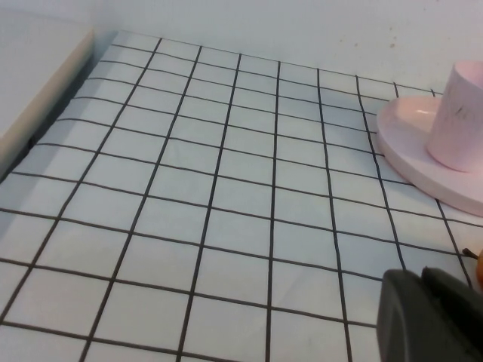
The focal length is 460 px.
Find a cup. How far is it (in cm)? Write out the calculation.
Position in the image: (459, 116)
Edges: (454, 65), (454, 170)
Span in the image = 170 - 65 = 105 px
Actual span ~ 10.0 cm
Distance from the camera = focal length * actual span / span in the image = 460 * 10.0 / 105 = 43.8 cm
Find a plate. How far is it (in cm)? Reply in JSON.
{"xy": [407, 144], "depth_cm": 47.4}
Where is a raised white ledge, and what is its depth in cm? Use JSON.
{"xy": [30, 84], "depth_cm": 43.7}
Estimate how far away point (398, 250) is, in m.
0.357
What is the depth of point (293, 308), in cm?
29.8
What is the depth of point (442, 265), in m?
0.354
